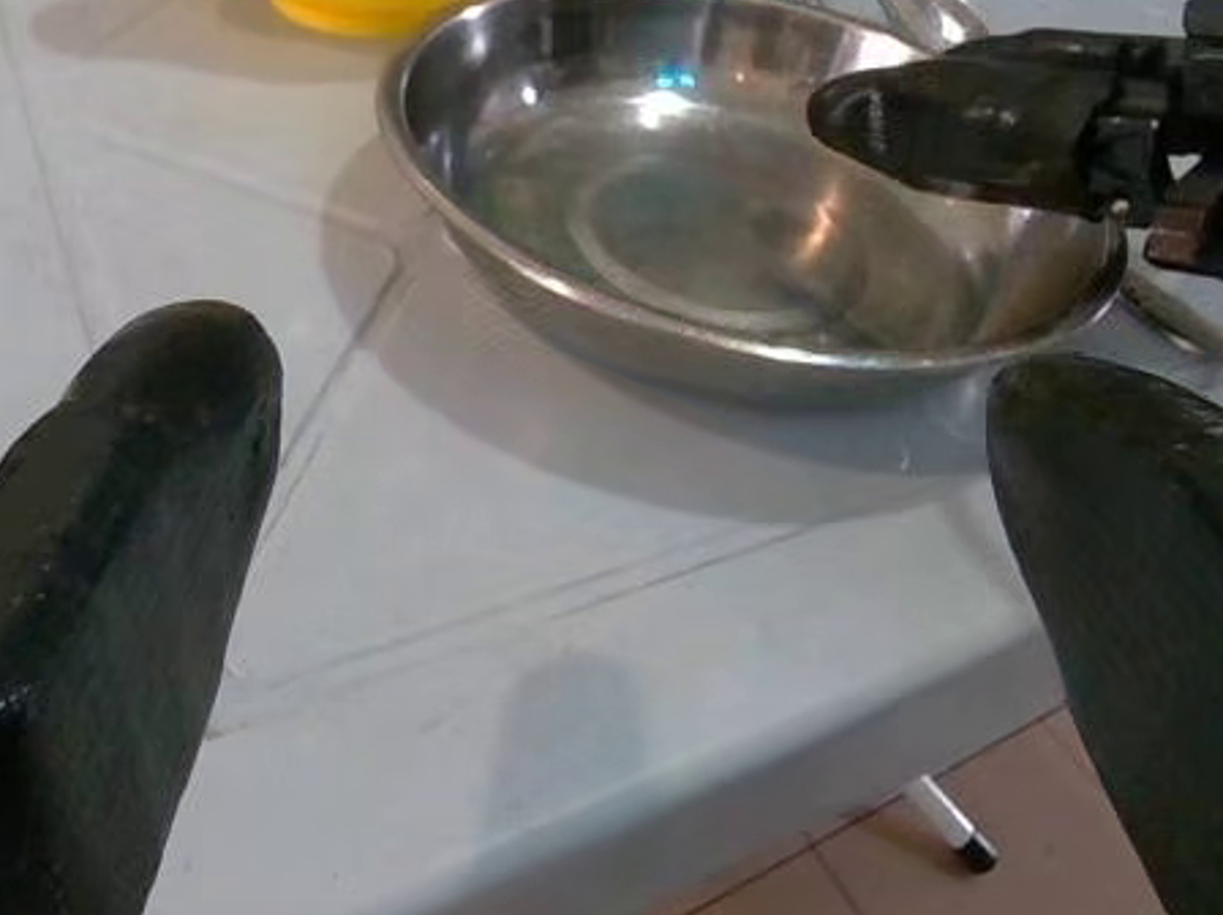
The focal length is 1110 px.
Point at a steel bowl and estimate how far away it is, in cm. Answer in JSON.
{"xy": [608, 145], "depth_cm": 28.7}
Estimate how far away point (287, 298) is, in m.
0.227
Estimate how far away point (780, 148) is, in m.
0.291
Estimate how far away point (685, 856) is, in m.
0.160
